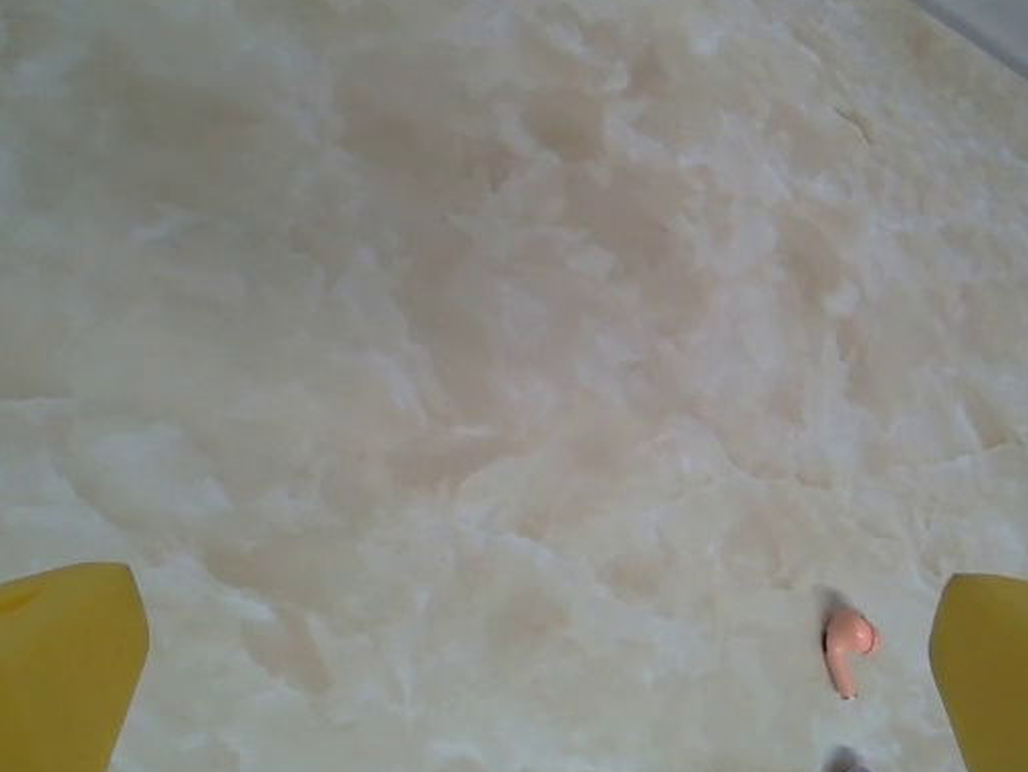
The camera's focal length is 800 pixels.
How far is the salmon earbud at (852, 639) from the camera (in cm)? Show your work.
True size ≈ 2.6 cm
Edge pixels: (833, 677), (863, 618)
Size in the image = sqrt((863 - 833)^2 + (677 - 618)^2) = 66 px
Depth = focal length * true size / size in the image = 800 * 2.6 / 66 = 31.5 cm
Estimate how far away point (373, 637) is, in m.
0.236
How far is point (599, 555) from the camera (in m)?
0.277
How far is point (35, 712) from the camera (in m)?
0.075
